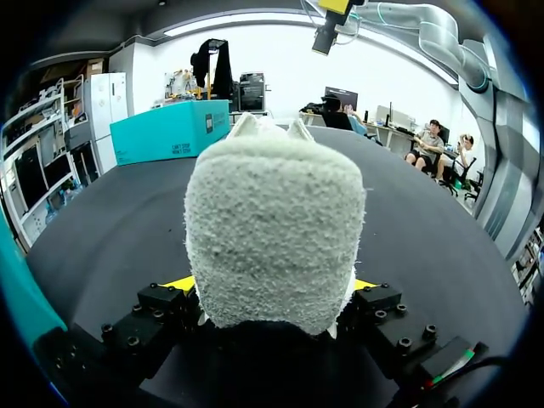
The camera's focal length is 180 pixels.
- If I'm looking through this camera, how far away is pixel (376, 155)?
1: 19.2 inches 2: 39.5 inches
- 1
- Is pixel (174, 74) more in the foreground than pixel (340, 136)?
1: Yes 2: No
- 2
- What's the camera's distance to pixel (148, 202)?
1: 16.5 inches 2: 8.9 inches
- 2
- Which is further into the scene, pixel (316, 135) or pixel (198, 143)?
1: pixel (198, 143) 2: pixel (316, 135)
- 2
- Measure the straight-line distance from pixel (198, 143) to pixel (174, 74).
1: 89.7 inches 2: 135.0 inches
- 2
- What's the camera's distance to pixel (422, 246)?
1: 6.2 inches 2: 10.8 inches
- 1
